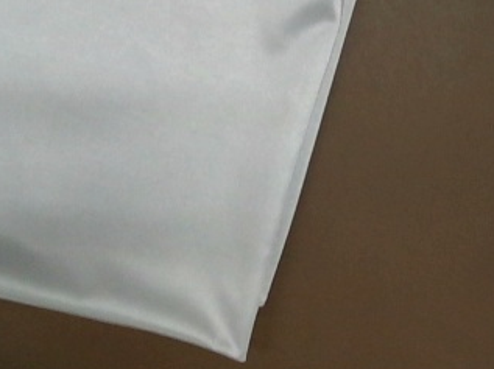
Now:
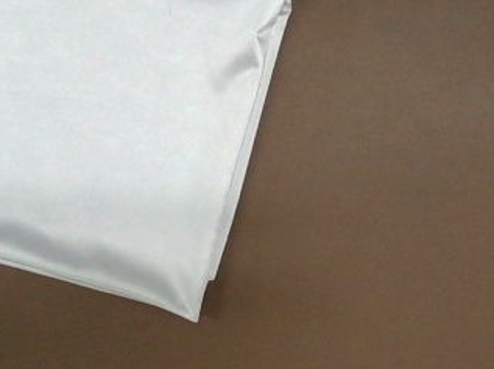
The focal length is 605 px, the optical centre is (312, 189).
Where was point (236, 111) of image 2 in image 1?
[298, 80]
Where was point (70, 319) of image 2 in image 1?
[71, 360]
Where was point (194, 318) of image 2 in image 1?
[240, 357]
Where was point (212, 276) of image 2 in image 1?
[263, 300]
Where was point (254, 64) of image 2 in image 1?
[329, 16]
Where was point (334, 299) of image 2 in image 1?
[417, 323]
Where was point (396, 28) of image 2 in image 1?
out of view
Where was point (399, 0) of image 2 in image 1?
out of view
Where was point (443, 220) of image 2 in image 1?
out of view
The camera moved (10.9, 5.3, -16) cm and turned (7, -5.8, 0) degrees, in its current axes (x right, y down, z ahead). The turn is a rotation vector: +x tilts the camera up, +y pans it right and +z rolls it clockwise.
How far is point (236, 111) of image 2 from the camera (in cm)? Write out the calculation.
Same point in image 1: (298, 80)
Lens distortion: small
Corrected for the turn = (298, 80) rotated by (-7, 5.8, 0) degrees = (359, 155)
Parallax in x = 359 − 236 = 123 px
Pixels from centre = 359 − 312 = 47 px
Depth = (focal length × move right − pixels from centre × move ahead) ÷ parallax = (605 × 10.9 − 47 × (-16)) ÷ 123 = (6594.5 − (-752)) ÷ 123 = 7346.5 ÷ 123 = 59.7 cm
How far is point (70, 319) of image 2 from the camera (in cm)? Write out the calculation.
Same point in image 1: (71, 360)
Lens distortion: small
Corrected for the turn = (71, 360) rotated by (-7, 5.8, 0) degrees = (131, 435)
Parallax in y = 435 − 319 = 116 px
Pixels from centre = 435 − 189 = 246 px
Depth = (focal length × move down − pixels from centre × move ahead) ÷ parallax = (605 × 5.3 − 246 × (-16)) ÷ 116 = (3206.5 − (-3936)) ÷ 116 = 7142.5 ÷ 116 = 61.6 cm
